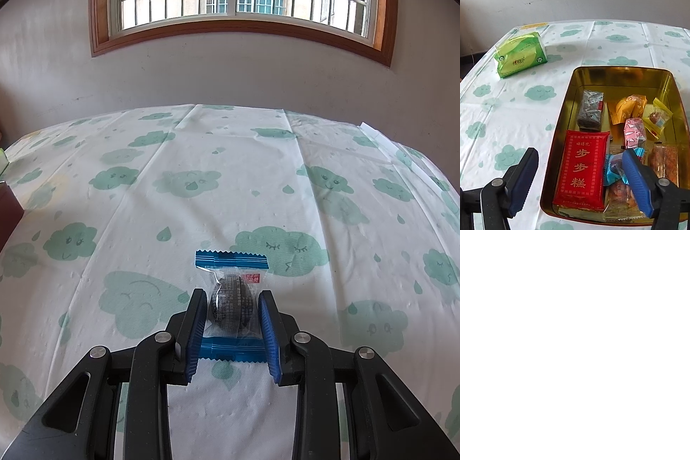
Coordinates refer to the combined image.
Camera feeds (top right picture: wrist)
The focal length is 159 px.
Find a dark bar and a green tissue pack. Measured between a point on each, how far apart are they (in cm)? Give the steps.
Dark bar: pixel (591, 110), depth: about 24.1 cm
Green tissue pack: pixel (520, 55), depth: about 35.6 cm
Offset in the image plane: about 21.2 cm
Depth offset = 35.6 - 24.1 = 11.5 cm
Straight-line distance = sqrt(offset in the image plane^2 + depth offset^2) = sqrt(21.2^2 + 11.5^2) = 24.1 cm
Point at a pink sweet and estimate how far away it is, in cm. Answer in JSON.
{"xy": [635, 133], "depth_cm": 19.0}
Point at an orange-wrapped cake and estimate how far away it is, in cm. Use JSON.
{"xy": [629, 106], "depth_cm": 22.5}
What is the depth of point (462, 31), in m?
1.427
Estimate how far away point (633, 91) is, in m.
0.288
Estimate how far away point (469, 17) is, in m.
1.250
